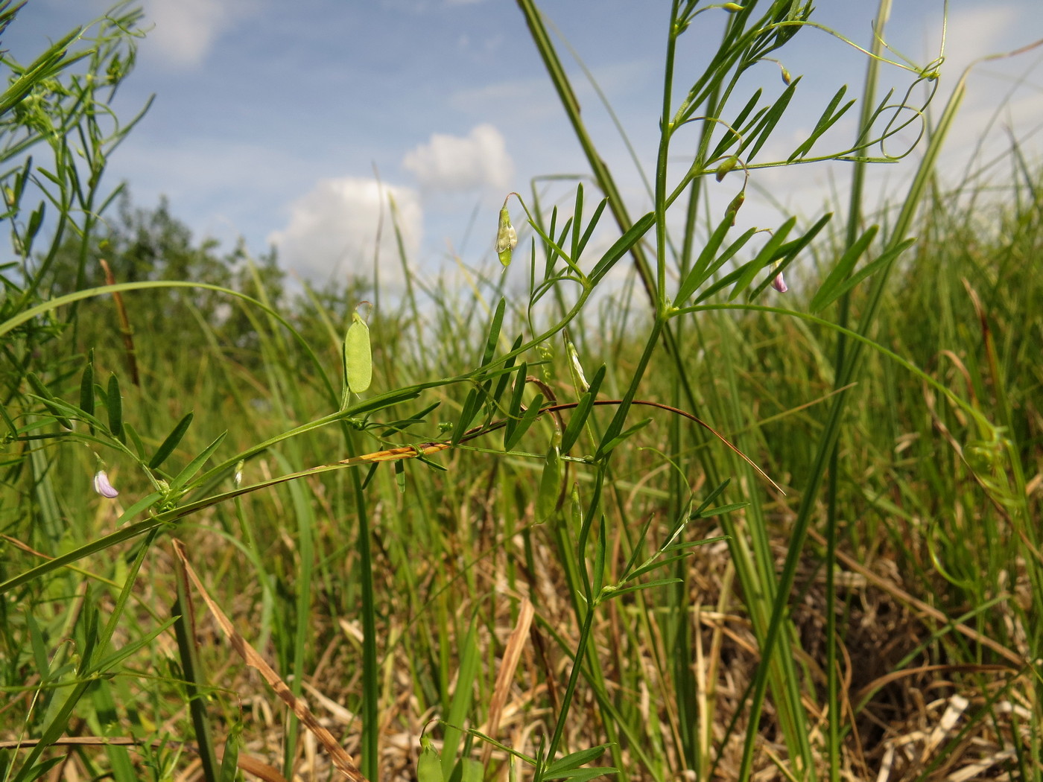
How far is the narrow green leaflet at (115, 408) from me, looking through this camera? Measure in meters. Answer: around 0.141 m
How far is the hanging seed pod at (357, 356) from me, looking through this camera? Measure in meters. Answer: around 0.142 m
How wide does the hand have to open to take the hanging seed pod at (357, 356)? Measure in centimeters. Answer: around 0.4 cm
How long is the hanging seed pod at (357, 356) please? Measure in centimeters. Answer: around 1.3 cm
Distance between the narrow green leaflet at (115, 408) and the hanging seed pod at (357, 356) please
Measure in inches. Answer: around 1.6 in
